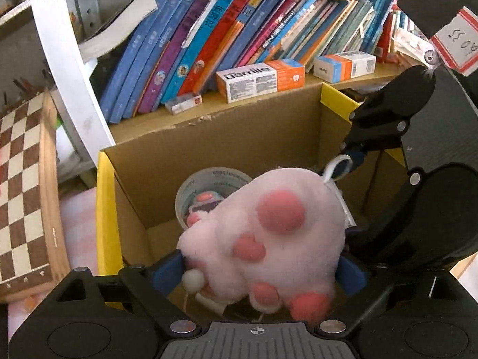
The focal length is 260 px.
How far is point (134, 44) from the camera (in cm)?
31.1
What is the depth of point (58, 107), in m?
0.294
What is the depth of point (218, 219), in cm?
12.7
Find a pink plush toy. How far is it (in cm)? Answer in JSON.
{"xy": [270, 243], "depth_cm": 11.4}
